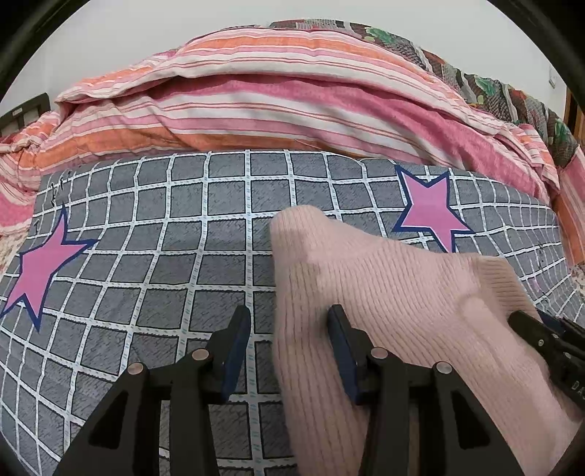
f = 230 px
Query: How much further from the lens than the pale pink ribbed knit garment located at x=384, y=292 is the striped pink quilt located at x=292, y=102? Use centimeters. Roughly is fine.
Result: approx. 8 cm
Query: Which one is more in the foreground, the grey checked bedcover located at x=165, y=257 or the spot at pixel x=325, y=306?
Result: the spot at pixel x=325, y=306
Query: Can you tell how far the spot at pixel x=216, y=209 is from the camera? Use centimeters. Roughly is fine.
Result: approx. 20 cm
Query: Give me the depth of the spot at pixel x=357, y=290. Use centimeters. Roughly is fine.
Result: approx. 13 cm
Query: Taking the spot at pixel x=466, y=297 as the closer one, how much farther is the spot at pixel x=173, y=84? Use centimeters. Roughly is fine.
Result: approx. 7 cm
